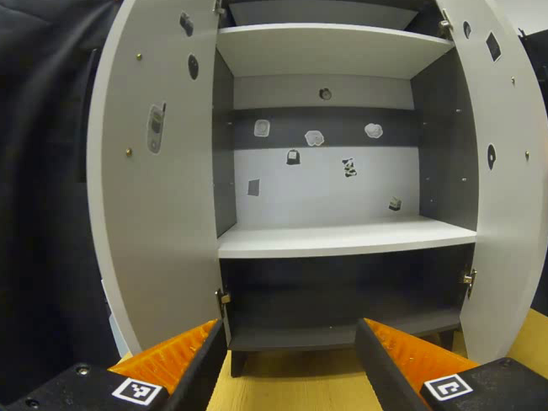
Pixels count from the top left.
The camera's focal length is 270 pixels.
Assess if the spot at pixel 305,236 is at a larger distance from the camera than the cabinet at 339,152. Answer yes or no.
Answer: No.
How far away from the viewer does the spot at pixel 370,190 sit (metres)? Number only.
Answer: 0.66
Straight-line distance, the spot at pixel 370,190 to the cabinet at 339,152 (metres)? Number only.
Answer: 0.14
